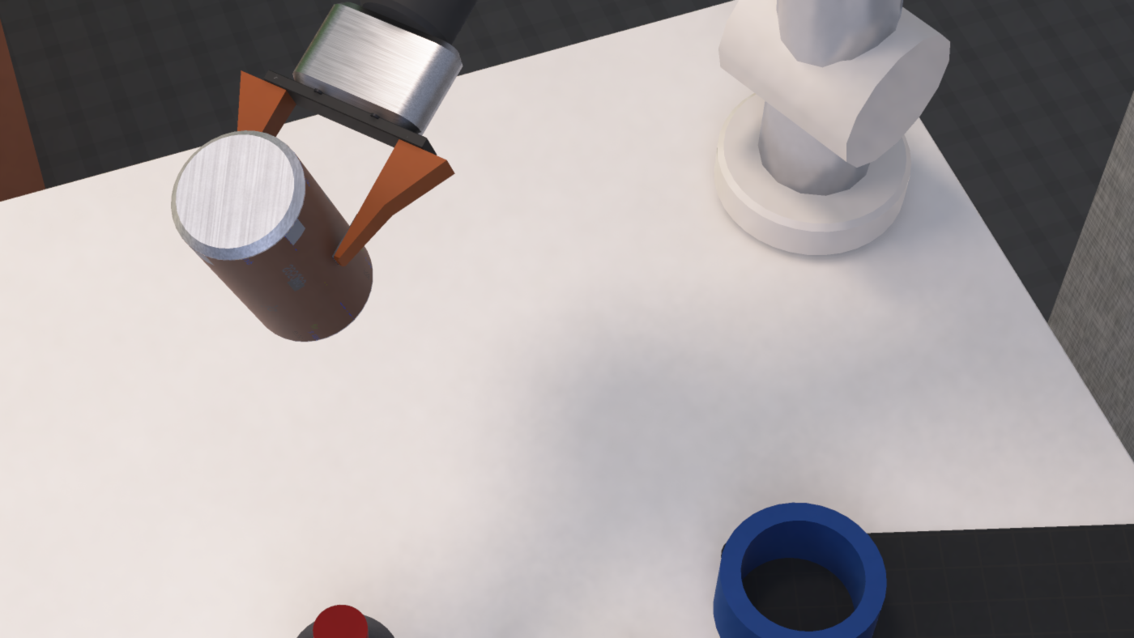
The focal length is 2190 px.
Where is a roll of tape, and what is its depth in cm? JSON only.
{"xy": [806, 542], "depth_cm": 137.3}
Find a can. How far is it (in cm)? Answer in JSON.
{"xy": [270, 235], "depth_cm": 101.3}
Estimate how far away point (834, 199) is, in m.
1.515
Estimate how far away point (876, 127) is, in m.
1.434
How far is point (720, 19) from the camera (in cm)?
165.4
